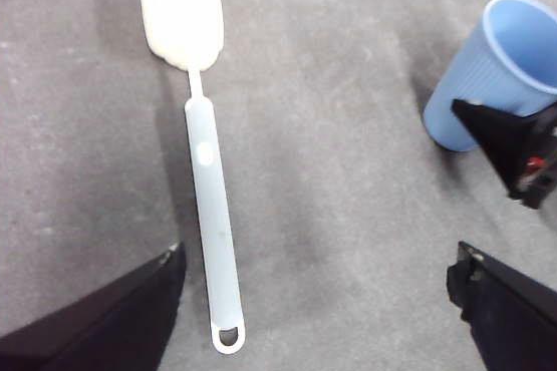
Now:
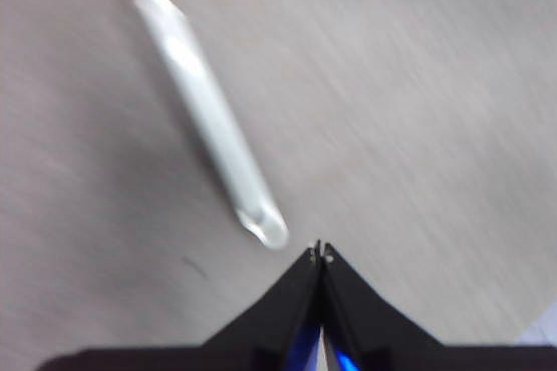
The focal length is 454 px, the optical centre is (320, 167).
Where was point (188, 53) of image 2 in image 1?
[212, 153]
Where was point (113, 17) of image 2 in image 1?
[153, 99]
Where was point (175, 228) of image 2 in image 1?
hidden
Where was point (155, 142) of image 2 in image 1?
[152, 228]
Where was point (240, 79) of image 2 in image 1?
[252, 187]
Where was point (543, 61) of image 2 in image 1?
[533, 242]
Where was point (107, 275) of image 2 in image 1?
hidden
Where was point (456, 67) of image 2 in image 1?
[452, 227]
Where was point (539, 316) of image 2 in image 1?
out of view
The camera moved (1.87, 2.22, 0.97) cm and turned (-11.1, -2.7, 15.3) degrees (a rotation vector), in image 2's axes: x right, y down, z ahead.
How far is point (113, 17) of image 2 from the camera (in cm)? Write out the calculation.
Match in image 1: (153, 99)
Lens distortion: small
Corrected for the turn = (153, 99) rotated by (11.1, 2.7, -15.3) degrees = (147, 54)
Shift in y = 54 - 17 = 37 px
Pixels from centre = 54 - 167 = -113 px
Depth = (focal length * move down - pixels from centre * move ahead) / shift = (454 * 2.22 - (-113) * 0.97) / 37 = (1007.88 - (-109.61)) / 37 = 1117.49 / 37 = 30.2 cm
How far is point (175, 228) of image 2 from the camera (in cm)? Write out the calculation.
Match in image 1: hidden, so can't triangulate
Depth ≈ 27.1 cm
